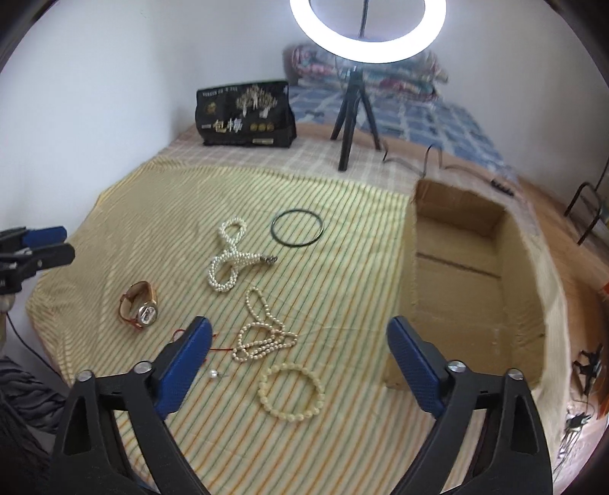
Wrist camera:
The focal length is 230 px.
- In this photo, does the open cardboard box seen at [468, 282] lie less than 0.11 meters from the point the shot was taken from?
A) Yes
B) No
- B)
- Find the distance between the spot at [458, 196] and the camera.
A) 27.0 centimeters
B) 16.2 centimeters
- A)
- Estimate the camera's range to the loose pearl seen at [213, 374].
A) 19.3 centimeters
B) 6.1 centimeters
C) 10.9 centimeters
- A)
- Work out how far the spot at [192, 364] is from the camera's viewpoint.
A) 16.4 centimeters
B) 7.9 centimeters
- B)
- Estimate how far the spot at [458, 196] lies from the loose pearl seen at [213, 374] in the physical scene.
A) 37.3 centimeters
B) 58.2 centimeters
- A)
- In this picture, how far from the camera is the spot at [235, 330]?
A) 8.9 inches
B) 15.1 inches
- A)
